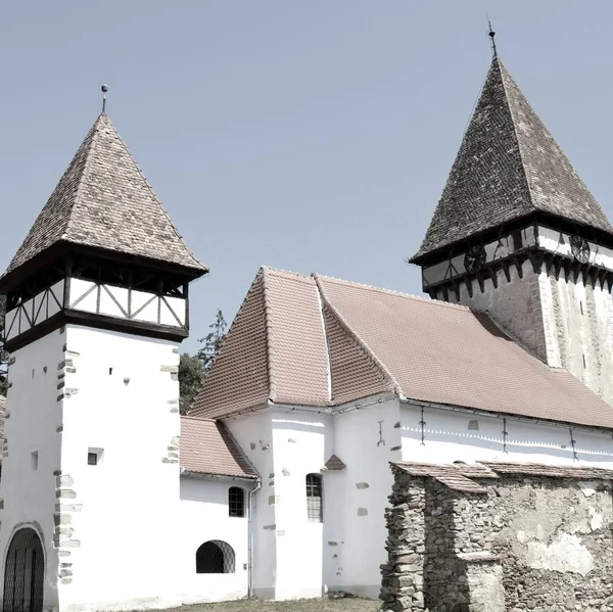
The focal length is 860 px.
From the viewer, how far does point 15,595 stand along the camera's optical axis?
19.9m

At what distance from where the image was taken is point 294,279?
26.2 m

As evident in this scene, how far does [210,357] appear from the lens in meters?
54.3

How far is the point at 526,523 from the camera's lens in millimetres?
19266

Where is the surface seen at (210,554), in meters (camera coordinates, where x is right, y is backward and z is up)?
(-2.42, -21.78, -6.29)

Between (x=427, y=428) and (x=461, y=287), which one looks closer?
(x=427, y=428)

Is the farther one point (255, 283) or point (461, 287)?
point (461, 287)

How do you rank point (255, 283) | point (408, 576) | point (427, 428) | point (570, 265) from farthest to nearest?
point (570, 265)
point (255, 283)
point (427, 428)
point (408, 576)

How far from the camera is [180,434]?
22.4 metres

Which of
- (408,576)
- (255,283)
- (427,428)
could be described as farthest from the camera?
(255,283)

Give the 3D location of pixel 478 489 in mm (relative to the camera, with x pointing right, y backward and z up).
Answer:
(3643, -18203, -3892)

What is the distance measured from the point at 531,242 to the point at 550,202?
2.04 meters

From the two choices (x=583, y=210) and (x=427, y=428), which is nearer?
(x=427, y=428)

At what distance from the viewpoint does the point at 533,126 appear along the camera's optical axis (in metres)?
36.1

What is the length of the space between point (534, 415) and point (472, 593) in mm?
8425

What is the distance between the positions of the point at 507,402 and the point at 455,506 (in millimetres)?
7132

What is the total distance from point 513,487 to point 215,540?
7421mm

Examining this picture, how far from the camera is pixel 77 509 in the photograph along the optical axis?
18.6 m

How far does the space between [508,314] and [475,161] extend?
7472 mm

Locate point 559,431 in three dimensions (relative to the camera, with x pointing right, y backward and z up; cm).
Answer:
(746, -2539, -371)

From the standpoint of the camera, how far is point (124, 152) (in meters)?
23.9

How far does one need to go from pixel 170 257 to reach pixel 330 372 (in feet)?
18.7

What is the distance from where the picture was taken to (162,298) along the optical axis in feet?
70.7
